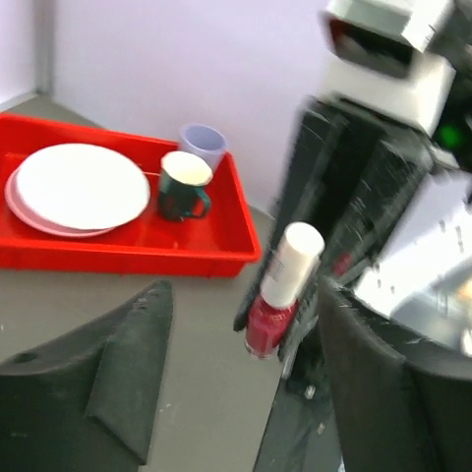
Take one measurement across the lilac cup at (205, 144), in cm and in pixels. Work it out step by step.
Real size ≈ 9.6 cm
Edge pixels: (181, 128), (222, 156)
Apparent size = sqrt((222 - 181)^2 + (156 - 128)^2) = 50 px
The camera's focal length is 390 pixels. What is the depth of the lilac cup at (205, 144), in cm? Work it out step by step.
Depth = focal length * real size / apparent size = 390 * 9.6 / 50 = 74.9 cm
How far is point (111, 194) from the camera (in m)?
0.667
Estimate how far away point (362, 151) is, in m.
0.191
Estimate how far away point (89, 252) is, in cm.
53.5
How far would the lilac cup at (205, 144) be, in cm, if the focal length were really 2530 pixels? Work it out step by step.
Depth = focal length * real size / apparent size = 2530 * 9.6 / 50 = 485.8 cm
